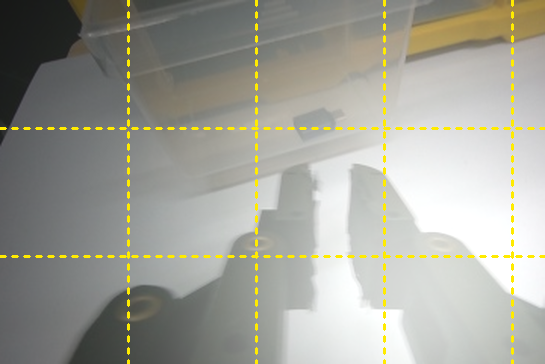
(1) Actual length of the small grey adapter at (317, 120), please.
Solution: It's about 0.025 m long.
